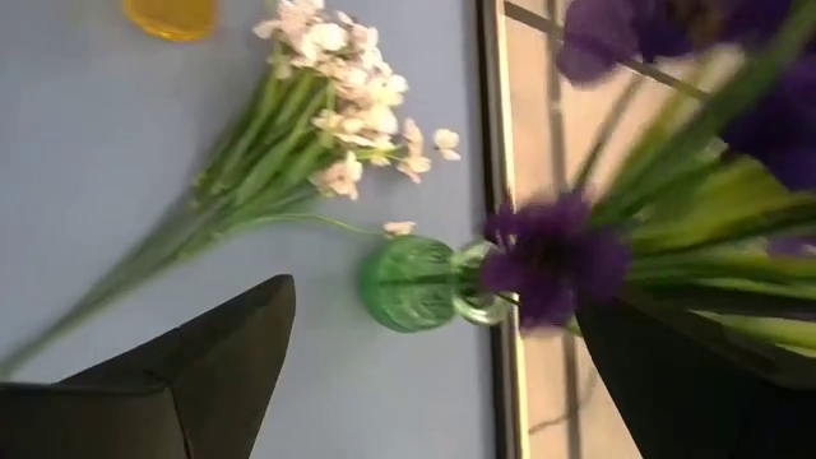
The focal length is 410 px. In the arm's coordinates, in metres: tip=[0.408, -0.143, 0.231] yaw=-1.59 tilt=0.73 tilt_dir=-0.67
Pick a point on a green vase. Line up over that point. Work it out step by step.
Green vase: at (409, 306)
Spot straight below the gripper: (272, 304)
Error right in the picture ~ 0.076 m
Error up in the picture ~ -0.001 m
Picture right, in the arm's axes = (cos(yaw), sin(yaw)) = (cos(-1.59), sin(-1.59)) = (-0.019, -1.000)
Picture up, in the arm's axes = (-sin(yaw), cos(yaw)) = (1.000, -0.019)
Move = error right * picture right + error up * picture up = 0.076 * (-0.019, -1.000) + (-0.001) * (1.000, -0.019) = (-0.002, -0.076) m
Goal = tip + move = (0.408, -0.143) + (-0.002, -0.076) = (0.406, -0.219) m
Length of the move = sqrt((-0.002)**2 + (-0.076)**2) = 0.076 m
Lined up before the move (within 0.02 m)? 0.076 >= 0.02, so no
